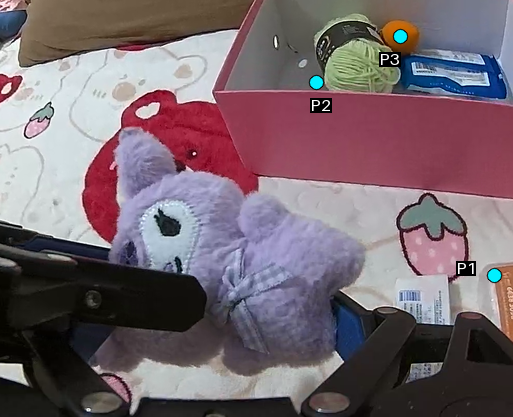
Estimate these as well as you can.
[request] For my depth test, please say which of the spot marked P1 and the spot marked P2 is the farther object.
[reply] spot marked P2
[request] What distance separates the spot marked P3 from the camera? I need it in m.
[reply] 0.36
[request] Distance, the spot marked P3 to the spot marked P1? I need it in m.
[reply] 0.26
